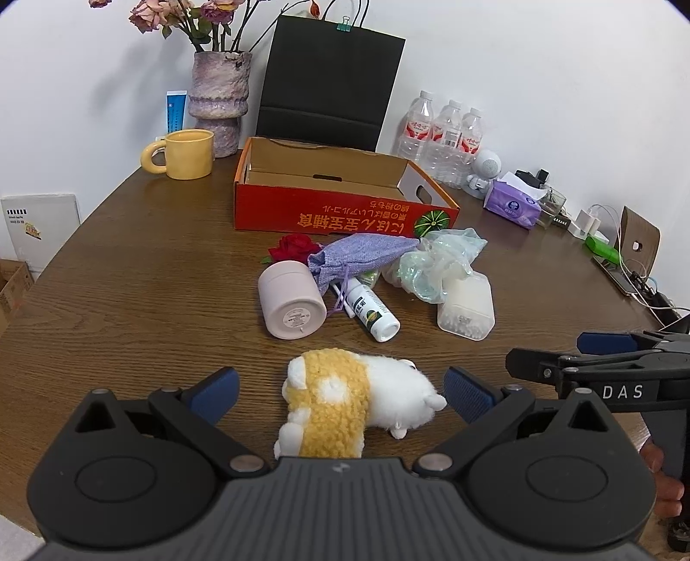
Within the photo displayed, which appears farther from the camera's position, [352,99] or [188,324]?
[352,99]

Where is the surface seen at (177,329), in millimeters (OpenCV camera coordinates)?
(-156, 37, 275)

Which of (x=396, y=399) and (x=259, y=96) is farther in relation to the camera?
(x=259, y=96)

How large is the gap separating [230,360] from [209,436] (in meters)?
0.209

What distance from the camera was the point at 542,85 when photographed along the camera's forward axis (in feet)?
2.068

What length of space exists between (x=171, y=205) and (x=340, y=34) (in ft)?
1.453

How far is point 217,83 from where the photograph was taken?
1.653 ft

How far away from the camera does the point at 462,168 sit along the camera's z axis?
767 millimetres

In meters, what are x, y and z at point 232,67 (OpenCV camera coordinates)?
(-0.214, -0.436, 0.494)

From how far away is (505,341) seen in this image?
14.25 inches

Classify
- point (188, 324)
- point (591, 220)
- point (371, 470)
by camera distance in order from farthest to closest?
point (591, 220) → point (188, 324) → point (371, 470)

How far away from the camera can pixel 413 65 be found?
61.5 centimetres

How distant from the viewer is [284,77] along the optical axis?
0.518 m

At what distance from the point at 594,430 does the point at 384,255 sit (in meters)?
0.288

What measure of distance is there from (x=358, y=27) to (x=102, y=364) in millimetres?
664

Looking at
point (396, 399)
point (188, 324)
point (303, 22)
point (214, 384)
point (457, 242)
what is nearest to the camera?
point (214, 384)

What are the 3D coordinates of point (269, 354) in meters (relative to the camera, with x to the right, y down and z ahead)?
(-0.065, 0.057, 0.281)

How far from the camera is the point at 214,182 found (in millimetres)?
526

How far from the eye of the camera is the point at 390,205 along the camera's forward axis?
43.5 cm

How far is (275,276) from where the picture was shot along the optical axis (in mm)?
284

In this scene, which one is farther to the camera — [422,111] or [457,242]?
[422,111]

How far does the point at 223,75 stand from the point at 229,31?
0.310ft

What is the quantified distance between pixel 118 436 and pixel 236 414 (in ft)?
0.601
